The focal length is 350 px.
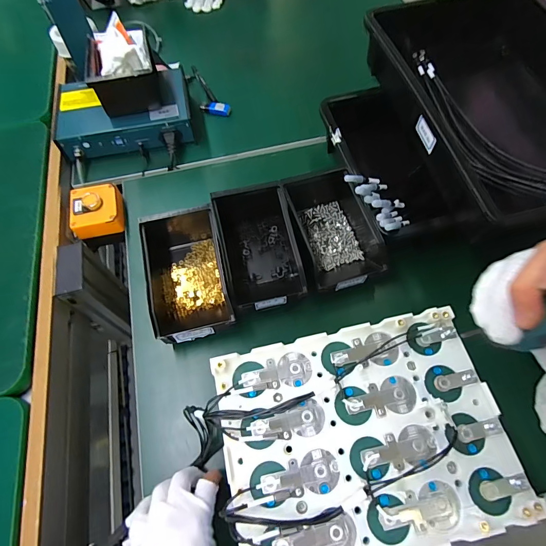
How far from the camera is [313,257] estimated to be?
53.4cm

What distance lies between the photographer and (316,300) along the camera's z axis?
510mm

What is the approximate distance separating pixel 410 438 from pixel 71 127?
0.687 meters

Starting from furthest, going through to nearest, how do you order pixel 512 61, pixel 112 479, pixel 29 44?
pixel 29 44 > pixel 112 479 > pixel 512 61

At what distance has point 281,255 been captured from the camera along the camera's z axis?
540 millimetres

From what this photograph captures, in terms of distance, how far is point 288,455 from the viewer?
296 millimetres

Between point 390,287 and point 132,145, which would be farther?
point 132,145

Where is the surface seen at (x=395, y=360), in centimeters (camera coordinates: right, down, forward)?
(11.4, 8.1, 32.9)

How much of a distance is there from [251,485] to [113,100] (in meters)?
0.608

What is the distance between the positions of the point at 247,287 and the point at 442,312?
272 millimetres

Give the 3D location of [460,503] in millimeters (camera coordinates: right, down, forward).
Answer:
(148, 181, 277)

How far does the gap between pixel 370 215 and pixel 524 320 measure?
300 mm

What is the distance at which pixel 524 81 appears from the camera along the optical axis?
2.019 feet

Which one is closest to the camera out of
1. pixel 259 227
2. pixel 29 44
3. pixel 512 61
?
pixel 259 227

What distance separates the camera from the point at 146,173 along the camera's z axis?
0.631 m

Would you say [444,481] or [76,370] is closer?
[444,481]

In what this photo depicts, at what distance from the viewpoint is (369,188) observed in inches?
18.76

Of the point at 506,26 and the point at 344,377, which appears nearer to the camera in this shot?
the point at 344,377

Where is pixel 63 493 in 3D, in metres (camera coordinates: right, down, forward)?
(-0.247, 0.260, 0.415)

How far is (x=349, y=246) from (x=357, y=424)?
299 millimetres

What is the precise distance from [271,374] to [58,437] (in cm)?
30.2

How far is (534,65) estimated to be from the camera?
0.593 m

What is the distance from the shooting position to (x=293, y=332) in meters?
0.502
